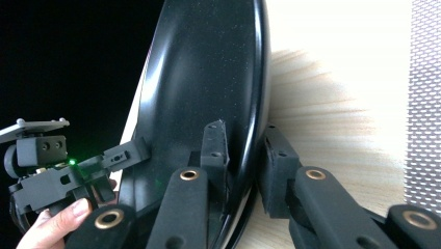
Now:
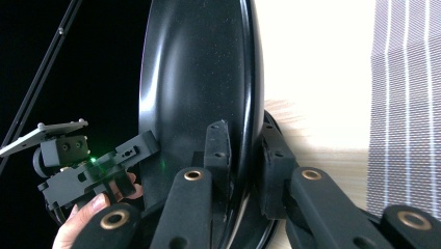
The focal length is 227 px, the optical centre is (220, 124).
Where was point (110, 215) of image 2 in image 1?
on the gripper
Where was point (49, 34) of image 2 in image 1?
out of view
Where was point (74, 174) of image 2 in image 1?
moved
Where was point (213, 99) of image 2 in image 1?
moved
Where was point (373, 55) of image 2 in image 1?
out of view
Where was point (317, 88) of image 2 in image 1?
[313, 14]
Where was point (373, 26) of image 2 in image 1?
out of view
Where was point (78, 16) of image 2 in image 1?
out of view
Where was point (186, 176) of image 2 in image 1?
on the gripper
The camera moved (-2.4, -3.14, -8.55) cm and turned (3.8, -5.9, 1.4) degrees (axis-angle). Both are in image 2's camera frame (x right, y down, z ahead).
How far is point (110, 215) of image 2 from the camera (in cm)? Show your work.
Same point in image 1: it moves with the camera, so can't triangulate
Depth: about 5.7 cm
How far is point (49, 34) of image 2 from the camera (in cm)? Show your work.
Same point in image 1: out of view, so can't triangulate
Depth: about 100.0 cm
